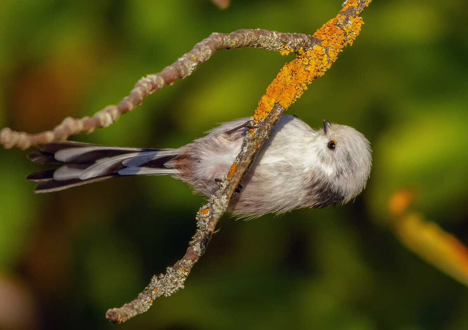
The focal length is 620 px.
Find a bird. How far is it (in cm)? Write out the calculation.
Position in the image: (213, 156)
Endpoints: (28, 156), (369, 166)
Apparent span = sqrt((369 - 28)**2 + (166 - 156)**2) = 341 px
Actual span ~ 14.6 cm
Depth = focal length * actual span / apparent span = 620 * 14.6 / 341 = 26.5 cm
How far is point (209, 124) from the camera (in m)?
0.289
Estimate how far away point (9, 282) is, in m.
0.270
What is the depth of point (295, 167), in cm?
26.0
